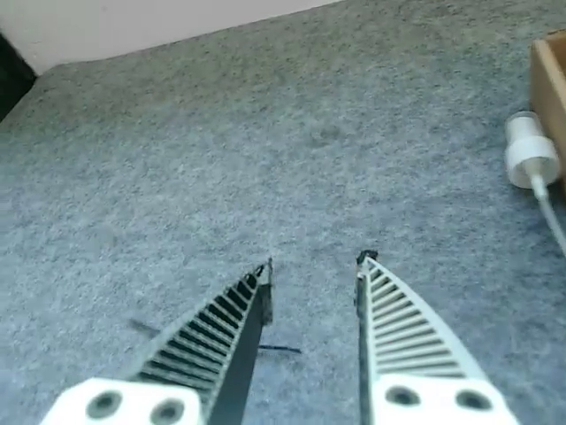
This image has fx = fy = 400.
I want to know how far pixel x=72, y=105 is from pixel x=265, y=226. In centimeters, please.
32.2 centimeters.
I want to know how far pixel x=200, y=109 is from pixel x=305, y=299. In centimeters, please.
22.1 centimeters.
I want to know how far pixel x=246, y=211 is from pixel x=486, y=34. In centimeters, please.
22.3 centimeters.
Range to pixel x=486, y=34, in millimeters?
299 millimeters.
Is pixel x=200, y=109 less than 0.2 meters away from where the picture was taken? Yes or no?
No.
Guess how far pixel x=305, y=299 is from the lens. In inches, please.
8.4 inches.
